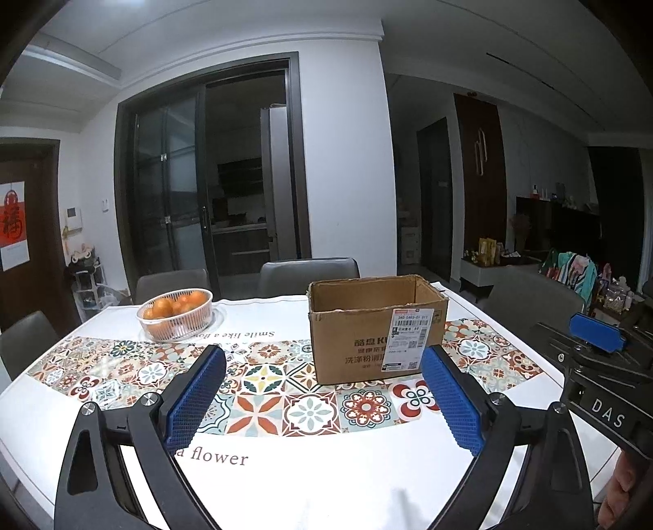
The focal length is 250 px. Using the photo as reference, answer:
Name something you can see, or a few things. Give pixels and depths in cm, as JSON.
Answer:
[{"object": "table", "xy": [310, 469], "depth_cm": 25.6}, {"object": "open brown cardboard box", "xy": [376, 330], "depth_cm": 38.7}]

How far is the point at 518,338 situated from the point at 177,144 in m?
2.194

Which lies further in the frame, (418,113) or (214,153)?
(214,153)

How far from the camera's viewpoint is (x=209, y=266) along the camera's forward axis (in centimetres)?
173.5

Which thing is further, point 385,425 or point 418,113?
point 418,113

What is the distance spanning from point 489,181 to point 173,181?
310.4 centimetres

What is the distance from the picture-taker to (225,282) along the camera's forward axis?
326.9cm

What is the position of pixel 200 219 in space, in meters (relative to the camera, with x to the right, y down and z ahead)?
(-0.888, -0.416, 1.623)

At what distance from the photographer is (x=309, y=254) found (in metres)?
1.671

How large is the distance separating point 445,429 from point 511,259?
8.822 ft

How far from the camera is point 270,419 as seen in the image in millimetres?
347

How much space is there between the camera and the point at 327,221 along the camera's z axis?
1599mm

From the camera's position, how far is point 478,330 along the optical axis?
53.6cm

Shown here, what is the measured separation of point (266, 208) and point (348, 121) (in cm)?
87.2

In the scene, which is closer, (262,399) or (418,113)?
(262,399)

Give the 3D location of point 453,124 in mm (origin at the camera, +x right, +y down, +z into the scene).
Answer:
(1472, -1735, 2181)

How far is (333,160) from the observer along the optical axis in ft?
4.868

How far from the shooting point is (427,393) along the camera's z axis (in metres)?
0.374
